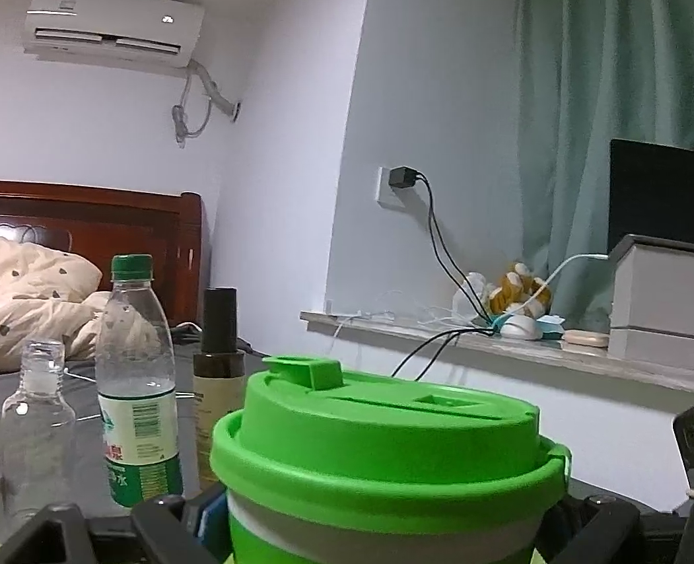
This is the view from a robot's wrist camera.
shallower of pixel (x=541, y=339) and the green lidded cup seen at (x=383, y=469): the green lidded cup seen at (x=383, y=469)
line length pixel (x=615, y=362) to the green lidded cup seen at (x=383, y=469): 47.8 centimetres
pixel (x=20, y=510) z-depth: 27.3 centimetres
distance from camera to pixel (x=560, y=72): 129.8 centimetres
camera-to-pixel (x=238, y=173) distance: 192.8 centimetres
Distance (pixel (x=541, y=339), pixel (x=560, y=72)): 92.7 centimetres
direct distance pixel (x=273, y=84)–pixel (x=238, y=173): 39.8 centimetres
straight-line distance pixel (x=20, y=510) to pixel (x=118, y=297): 17.8 centimetres
